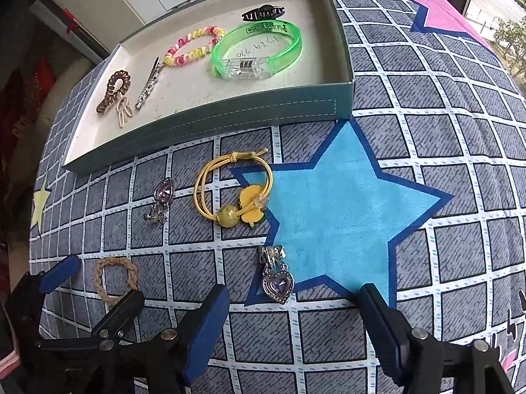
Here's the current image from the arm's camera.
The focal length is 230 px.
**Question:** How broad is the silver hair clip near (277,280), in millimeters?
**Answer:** around 15 millimeters

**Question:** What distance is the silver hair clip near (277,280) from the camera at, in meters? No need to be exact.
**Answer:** around 0.13 meters

